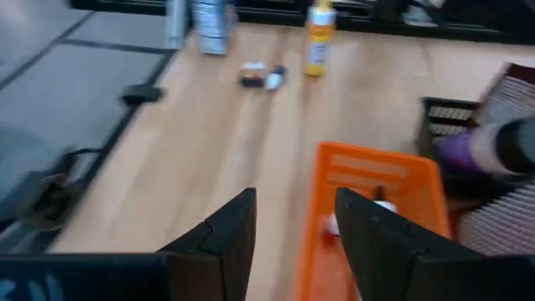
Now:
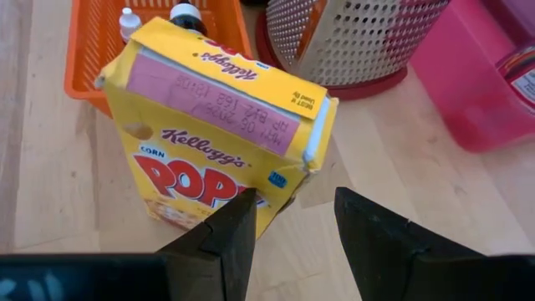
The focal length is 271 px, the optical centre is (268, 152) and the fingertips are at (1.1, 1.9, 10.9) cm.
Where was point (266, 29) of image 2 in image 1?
[460, 221]
